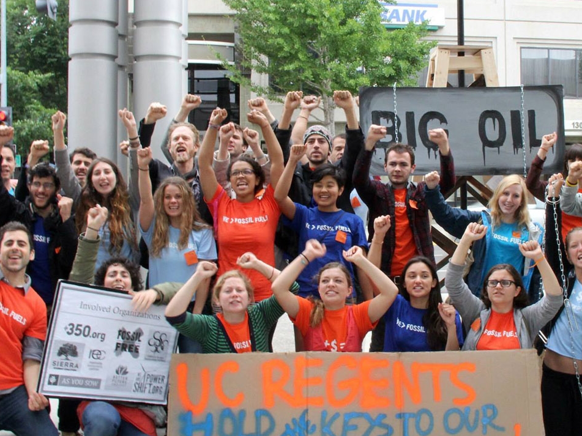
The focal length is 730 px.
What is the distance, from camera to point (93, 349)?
14.5 ft

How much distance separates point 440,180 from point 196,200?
1814 mm

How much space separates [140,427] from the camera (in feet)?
14.5

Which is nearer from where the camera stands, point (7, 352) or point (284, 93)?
point (7, 352)

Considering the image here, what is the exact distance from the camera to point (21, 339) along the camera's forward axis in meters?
4.42

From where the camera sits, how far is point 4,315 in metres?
4.34

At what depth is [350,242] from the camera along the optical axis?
5000 mm

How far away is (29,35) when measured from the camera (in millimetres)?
28395

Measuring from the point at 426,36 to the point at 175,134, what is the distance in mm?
21694

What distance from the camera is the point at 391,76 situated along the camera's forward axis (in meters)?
22.0

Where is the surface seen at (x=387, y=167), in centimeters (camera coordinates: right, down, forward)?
(69, -36, 518)

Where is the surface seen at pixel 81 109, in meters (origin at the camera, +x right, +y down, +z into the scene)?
(-2.01, -1.05, 7.20)

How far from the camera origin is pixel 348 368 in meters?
4.25

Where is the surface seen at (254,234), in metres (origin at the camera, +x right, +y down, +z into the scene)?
(-0.24, 0.11, 4.96)

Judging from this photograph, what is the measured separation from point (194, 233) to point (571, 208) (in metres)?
2.61

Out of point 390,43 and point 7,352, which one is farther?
point 390,43

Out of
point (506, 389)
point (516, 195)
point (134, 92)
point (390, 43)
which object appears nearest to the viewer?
point (506, 389)

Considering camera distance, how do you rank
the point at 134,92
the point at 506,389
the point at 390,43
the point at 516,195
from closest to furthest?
the point at 506,389
the point at 516,195
the point at 134,92
the point at 390,43

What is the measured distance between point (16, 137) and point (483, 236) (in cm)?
2416

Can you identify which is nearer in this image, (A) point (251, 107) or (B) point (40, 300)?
(B) point (40, 300)

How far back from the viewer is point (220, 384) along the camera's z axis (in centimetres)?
429

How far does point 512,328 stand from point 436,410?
0.74 m

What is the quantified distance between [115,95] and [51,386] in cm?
378
